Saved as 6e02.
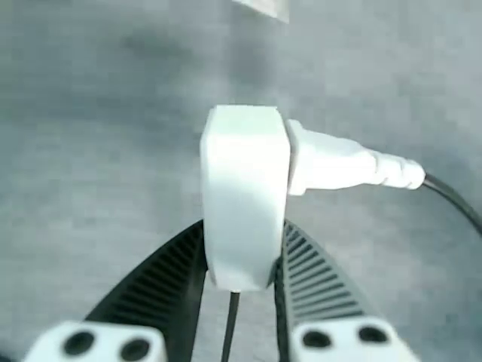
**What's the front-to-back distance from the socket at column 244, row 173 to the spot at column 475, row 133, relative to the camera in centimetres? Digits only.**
7.0

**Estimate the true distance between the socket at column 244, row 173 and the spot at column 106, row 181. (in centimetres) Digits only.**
15.4

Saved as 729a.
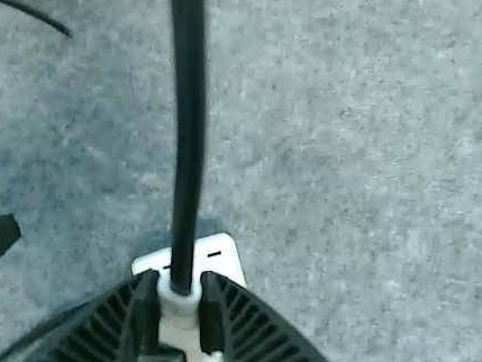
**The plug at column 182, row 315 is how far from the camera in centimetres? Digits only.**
13.0

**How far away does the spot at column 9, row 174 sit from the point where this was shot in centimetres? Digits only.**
26.8

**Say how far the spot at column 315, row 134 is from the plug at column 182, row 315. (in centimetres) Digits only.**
14.9

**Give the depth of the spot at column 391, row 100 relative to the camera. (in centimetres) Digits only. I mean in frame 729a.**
25.8

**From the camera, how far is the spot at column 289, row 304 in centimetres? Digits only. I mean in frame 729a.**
23.9

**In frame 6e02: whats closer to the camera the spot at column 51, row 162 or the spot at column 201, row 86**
spot at column 201, row 86

